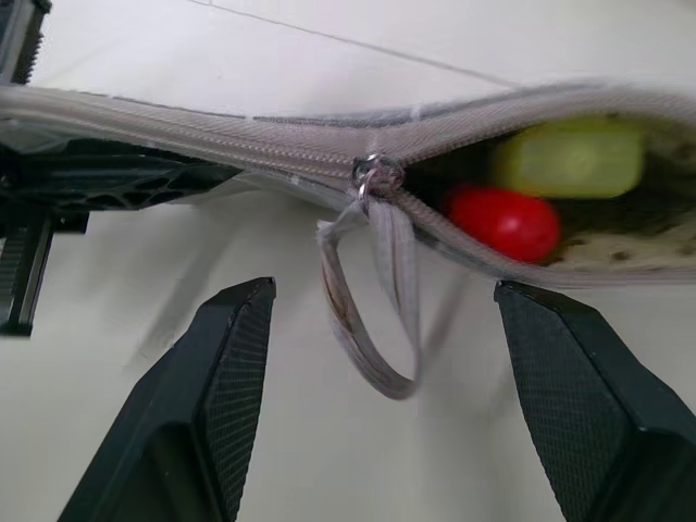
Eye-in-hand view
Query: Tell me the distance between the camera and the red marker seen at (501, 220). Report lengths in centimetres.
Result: 10.1 centimetres
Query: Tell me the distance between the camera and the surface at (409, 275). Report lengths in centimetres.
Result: 9.0 centimetres
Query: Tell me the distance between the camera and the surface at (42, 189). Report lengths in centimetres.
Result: 13.2 centimetres
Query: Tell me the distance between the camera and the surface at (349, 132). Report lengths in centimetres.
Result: 9.3 centimetres
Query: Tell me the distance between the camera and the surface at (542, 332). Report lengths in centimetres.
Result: 8.0 centimetres
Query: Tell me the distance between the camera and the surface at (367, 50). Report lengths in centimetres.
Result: 29.1 centimetres
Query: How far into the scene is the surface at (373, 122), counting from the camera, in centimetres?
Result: 9.3 centimetres
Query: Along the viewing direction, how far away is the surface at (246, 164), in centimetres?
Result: 10.3 centimetres
